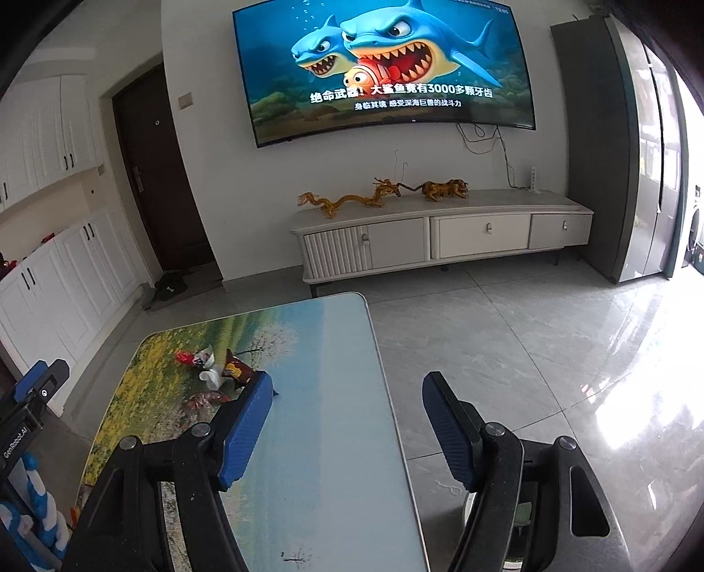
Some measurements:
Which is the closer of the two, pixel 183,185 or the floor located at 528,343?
The floor located at 528,343.
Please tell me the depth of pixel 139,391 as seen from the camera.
Roughly 41 centimetres.
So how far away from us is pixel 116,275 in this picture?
Roughly 167 centimetres.
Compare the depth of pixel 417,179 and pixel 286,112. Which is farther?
Pixel 417,179.
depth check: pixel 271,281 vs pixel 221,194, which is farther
Pixel 271,281.
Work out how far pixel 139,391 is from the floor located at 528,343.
Roughly 126 centimetres.
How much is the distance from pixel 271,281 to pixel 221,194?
Roughly 62 centimetres.
